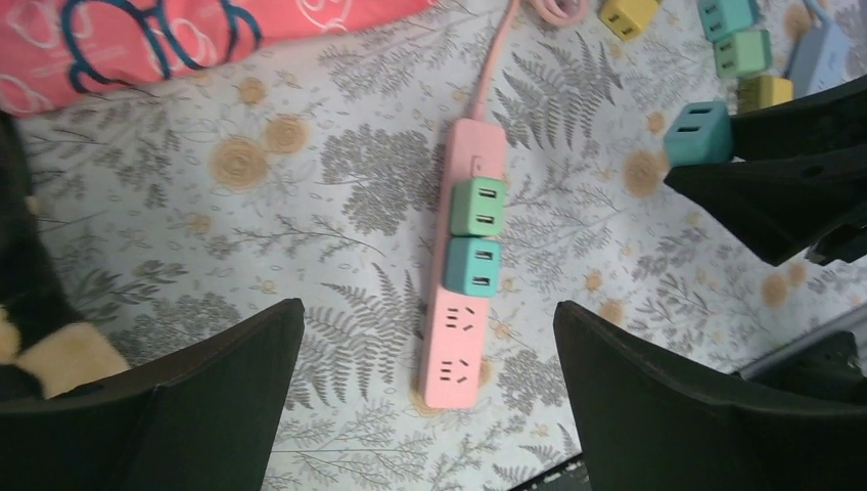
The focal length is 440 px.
Input: When passing the held plug over to the teal adapter seen at column 472, row 266, does the object travel leftward in the photo?
Output: Yes.
Input: If the image were flipped vertically, which would be further left, the held plug or the green adapter seen at column 476, row 206?
Output: The green adapter.
Input: Reading the image from its top edge downward, does the teal adapter seen at column 472, row 266 come before the held plug?
Output: No.
